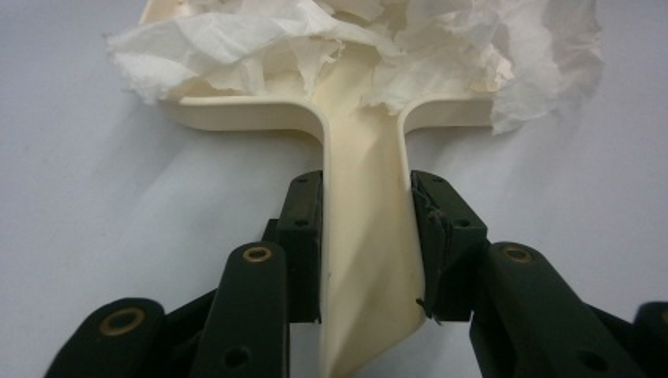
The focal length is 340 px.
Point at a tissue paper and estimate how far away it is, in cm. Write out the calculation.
Pixel: (506, 51)
Edges: (120, 66), (601, 66)
Size in the image = 601 - 120 = 481 px
Real size ≈ 14.5 cm
Distance = focal length · real size / size in the image = 340 · 14.5 / 481 = 10.2 cm
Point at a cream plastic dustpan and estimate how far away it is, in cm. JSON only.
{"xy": [372, 257], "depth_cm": 9.4}
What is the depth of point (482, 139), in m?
0.144
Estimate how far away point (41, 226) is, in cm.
13.1
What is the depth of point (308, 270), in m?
0.074
